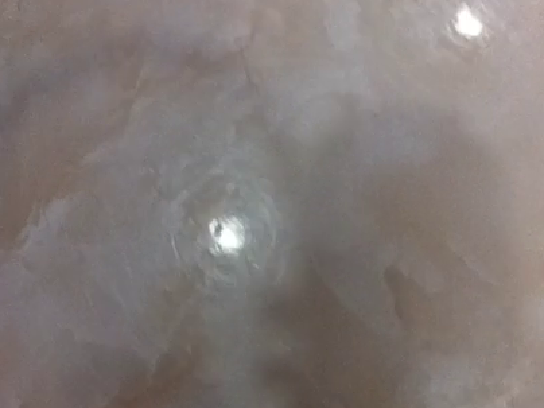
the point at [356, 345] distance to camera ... 9.2cm
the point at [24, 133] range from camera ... 10.1cm
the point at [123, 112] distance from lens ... 9.9cm
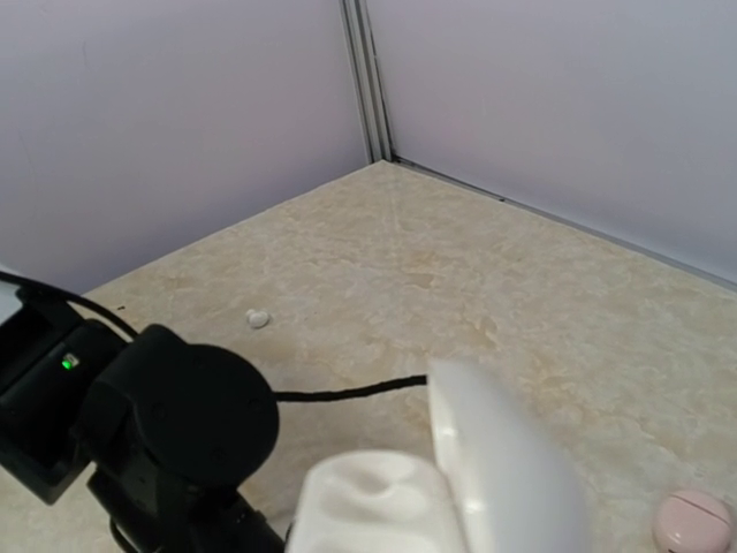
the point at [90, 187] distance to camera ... 76.2cm
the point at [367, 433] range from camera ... 46.6cm
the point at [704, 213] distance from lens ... 56.2cm
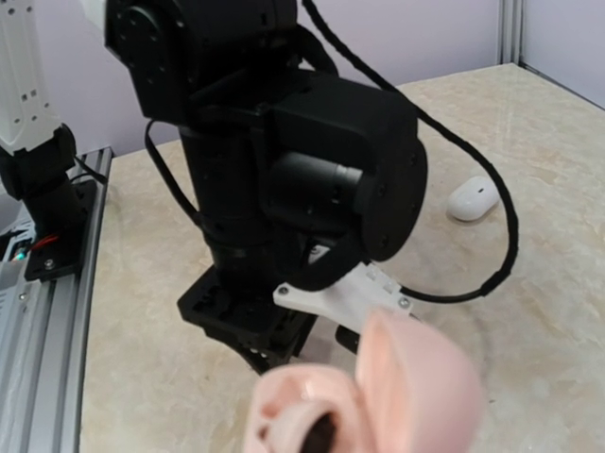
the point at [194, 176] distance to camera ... 24.1cm
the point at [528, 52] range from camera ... 81.0cm
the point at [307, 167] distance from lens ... 19.6cm
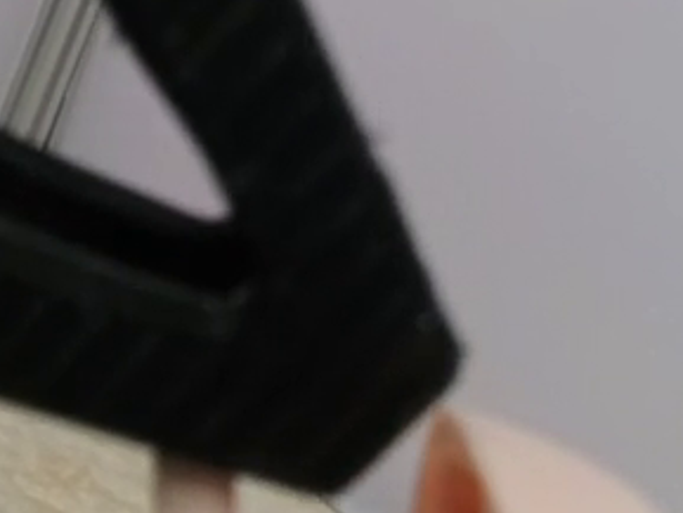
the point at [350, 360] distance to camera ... 7.9cm
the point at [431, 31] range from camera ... 72.9cm
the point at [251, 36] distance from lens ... 6.9cm
